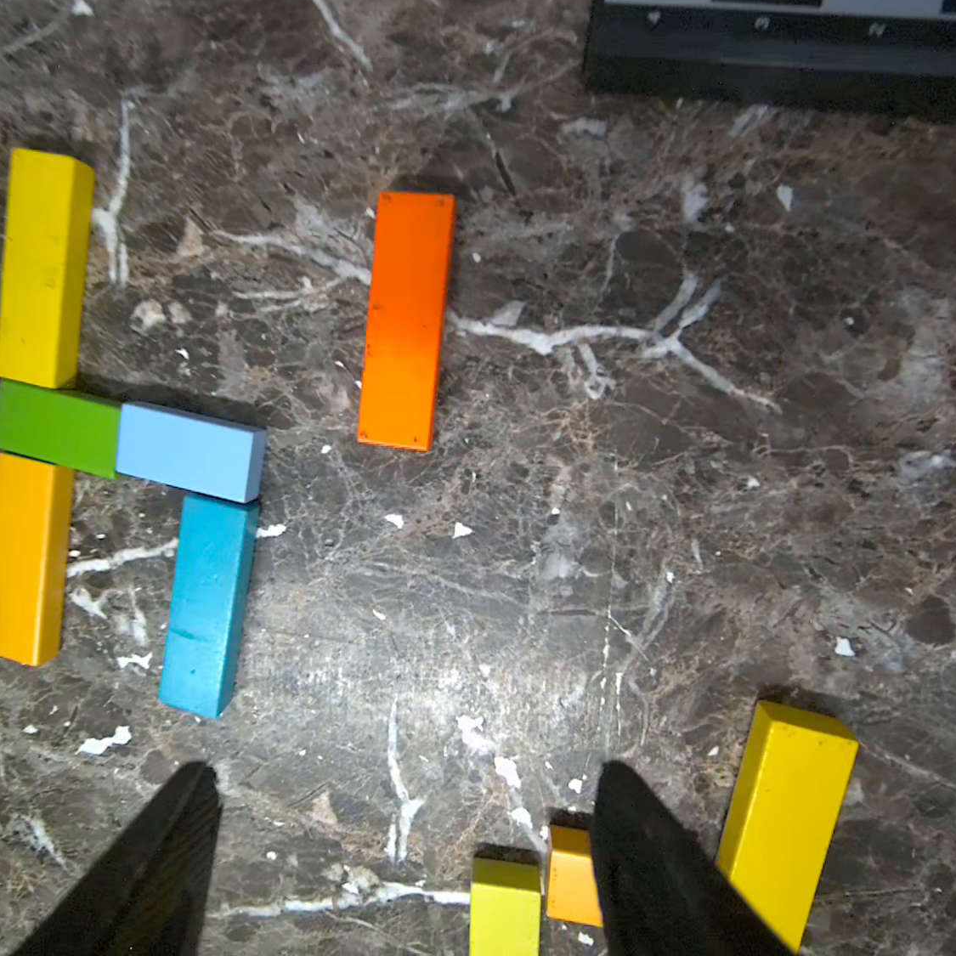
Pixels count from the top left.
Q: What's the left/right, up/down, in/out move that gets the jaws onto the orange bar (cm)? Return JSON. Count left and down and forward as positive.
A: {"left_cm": 0.0, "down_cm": -3.3, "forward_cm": 15.6}
